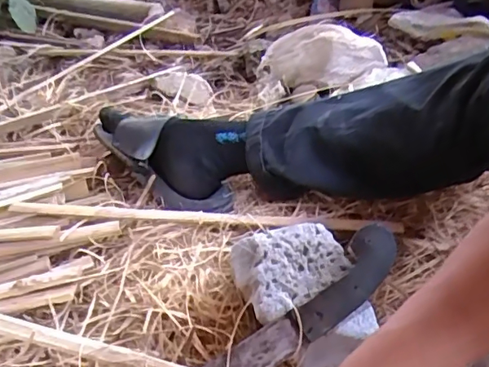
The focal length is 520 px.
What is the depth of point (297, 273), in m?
0.548
